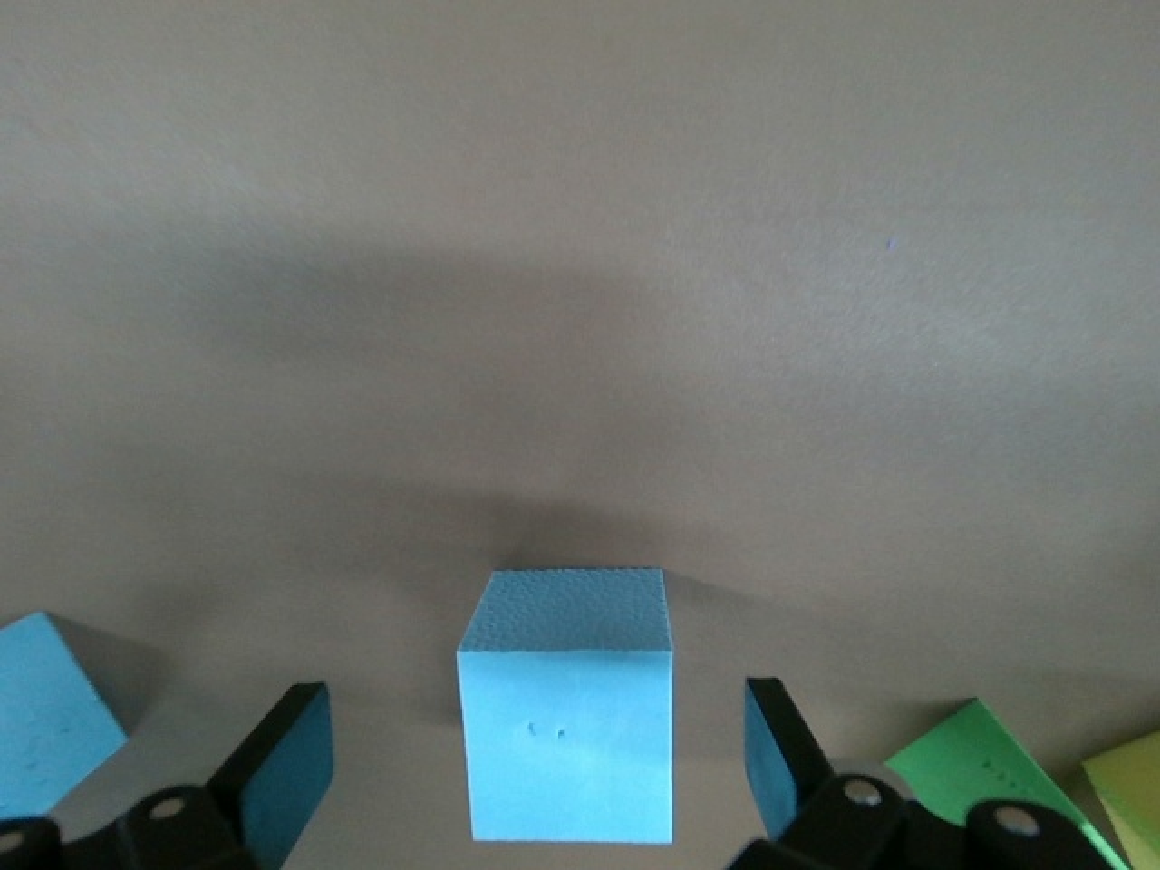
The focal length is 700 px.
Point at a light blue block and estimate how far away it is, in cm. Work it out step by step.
Position in the image: (566, 651)
Edges: (463, 705), (671, 705)
Span in the image = 671 - 463 = 208 px
True span ≈ 5.8 cm
Distance = focal length × true span / span in the image = 700 × 5.8 / 208 = 19.5 cm
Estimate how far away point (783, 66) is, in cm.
21.2
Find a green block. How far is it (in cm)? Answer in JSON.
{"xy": [968, 760], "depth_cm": 23.4}
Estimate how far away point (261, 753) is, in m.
0.120
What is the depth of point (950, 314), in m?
0.223
